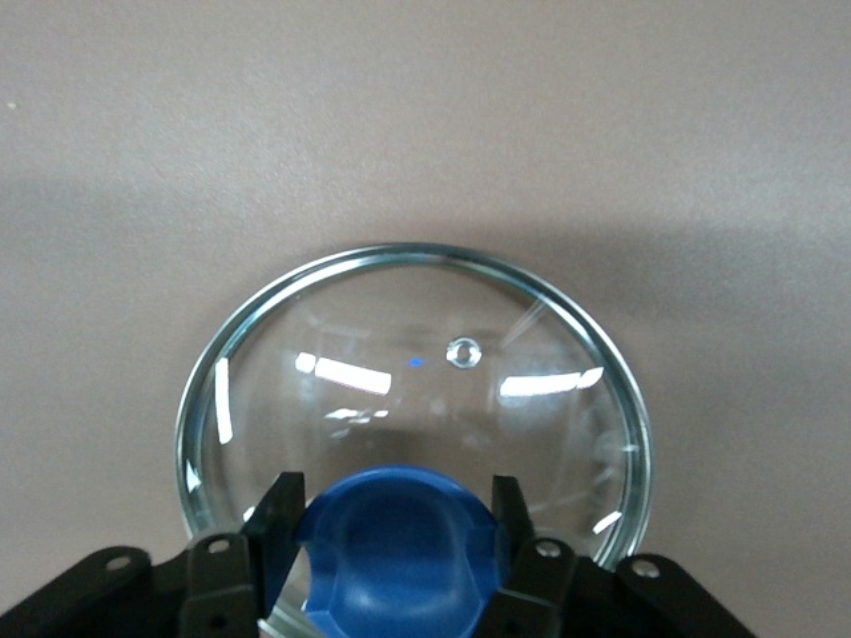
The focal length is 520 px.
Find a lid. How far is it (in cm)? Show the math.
Location: (435, 358)
Endpoints: (188, 379), (646, 415)
Size in the image = √((646 - 188)² + (415 - 379)²) = 459 px
Physical size ≈ 16.7 cm
Depth = focal length × physical size / size in the image = 520 × 16.7 / 459 = 18.9 cm
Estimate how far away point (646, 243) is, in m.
0.18
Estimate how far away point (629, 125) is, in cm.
17.7
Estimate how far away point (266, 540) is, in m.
0.12
